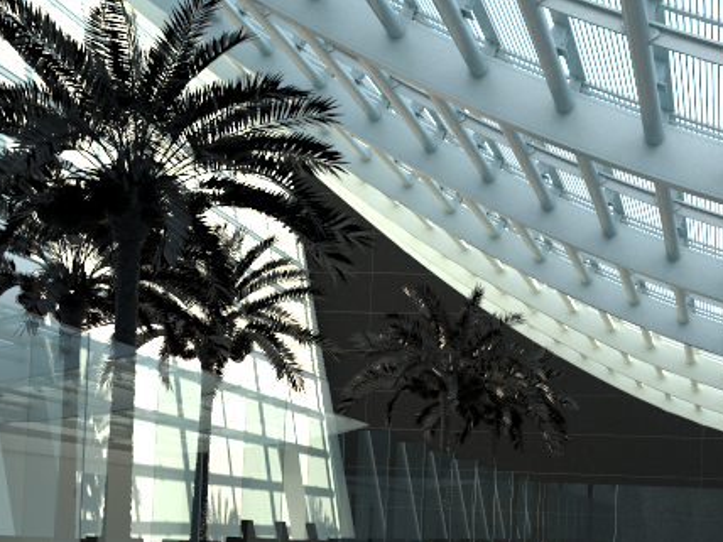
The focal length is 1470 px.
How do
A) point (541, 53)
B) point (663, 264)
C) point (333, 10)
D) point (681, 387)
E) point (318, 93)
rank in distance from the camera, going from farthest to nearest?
point (681, 387) > point (318, 93) > point (663, 264) > point (333, 10) > point (541, 53)

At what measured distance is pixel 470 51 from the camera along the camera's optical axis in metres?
14.5

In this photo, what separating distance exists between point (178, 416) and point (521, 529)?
2546cm

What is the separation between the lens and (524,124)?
49.2ft

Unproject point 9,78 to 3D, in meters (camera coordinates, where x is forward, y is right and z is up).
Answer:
(28.71, -6.45, 3.45)

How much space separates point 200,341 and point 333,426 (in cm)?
840

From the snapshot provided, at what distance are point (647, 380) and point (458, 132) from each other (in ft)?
68.5

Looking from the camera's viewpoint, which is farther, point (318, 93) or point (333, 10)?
point (318, 93)

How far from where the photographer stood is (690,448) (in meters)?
44.0

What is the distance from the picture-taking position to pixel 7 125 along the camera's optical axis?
16863 millimetres

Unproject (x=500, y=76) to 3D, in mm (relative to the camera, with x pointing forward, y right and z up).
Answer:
(15134, 1412, 1917)

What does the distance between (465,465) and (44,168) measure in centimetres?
1547

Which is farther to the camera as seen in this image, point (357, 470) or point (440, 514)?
point (440, 514)

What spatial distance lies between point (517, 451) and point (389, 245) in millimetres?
7765

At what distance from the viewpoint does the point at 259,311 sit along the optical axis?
3020 centimetres

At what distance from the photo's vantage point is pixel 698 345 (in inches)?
1028

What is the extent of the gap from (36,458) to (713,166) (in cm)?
706

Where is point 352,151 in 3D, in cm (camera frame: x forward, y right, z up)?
(2831, -14, 219)

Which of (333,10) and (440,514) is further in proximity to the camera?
(440,514)

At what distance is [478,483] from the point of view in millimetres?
31937

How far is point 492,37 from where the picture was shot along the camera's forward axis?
15.1 meters

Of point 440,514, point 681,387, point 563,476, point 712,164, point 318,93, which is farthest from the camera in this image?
point 563,476

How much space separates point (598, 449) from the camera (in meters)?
44.7
